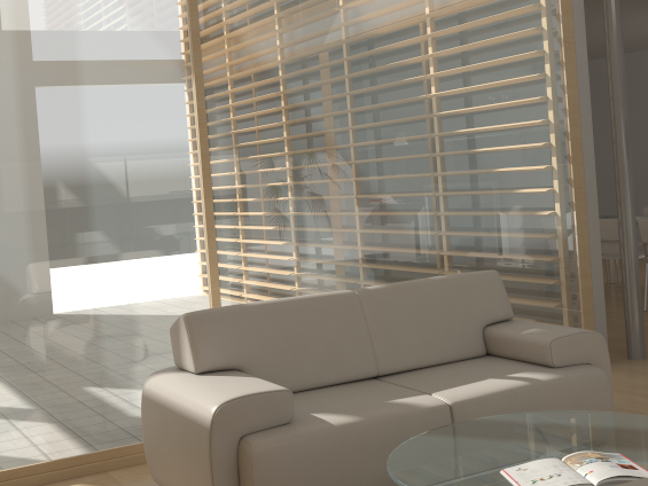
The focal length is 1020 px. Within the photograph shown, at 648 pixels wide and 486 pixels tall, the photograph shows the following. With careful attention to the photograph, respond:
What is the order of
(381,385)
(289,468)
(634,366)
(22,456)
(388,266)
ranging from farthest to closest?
1. (634,366)
2. (388,266)
3. (22,456)
4. (381,385)
5. (289,468)

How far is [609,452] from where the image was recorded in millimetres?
3580

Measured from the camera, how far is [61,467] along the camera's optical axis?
5.20 metres

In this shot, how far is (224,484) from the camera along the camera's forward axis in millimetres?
4035

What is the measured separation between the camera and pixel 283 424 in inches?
164

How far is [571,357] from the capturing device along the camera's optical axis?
4.83m

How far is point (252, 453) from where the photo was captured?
13.1 feet

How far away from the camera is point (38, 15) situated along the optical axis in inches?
200

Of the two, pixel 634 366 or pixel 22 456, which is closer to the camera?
pixel 22 456

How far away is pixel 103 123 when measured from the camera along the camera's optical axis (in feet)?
17.2

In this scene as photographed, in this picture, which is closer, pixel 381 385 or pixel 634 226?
pixel 381 385

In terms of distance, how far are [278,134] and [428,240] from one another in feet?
3.82

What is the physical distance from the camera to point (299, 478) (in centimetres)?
403

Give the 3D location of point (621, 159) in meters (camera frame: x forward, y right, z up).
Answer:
(6.79, 2.01, 0.56)

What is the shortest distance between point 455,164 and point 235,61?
155 cm

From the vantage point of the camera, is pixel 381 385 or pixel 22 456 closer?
pixel 381 385

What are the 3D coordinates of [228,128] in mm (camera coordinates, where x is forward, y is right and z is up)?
(5535, -516, 622)

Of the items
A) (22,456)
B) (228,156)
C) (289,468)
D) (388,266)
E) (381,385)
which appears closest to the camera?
(289,468)

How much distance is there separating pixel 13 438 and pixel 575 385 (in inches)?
107

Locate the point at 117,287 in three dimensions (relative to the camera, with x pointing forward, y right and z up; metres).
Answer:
(5.31, -1.06, -0.22)

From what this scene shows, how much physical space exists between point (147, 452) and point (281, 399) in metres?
0.95

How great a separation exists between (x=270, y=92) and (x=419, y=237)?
128 centimetres

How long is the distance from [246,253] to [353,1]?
1605 millimetres
